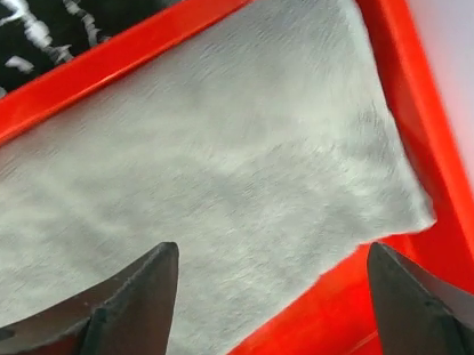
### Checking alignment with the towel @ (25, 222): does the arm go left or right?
left

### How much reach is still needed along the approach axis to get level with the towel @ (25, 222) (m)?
approx. 0.061 m

